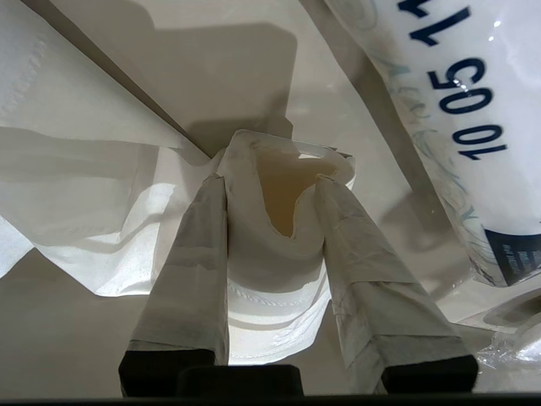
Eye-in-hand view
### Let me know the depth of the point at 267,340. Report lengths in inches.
6.5 inches

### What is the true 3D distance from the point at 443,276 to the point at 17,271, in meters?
0.244 meters

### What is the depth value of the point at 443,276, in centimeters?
24.9 centimeters

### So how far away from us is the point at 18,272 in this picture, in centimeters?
14.3 centimeters

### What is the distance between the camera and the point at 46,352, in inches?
5.3 inches

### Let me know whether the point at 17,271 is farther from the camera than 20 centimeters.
no

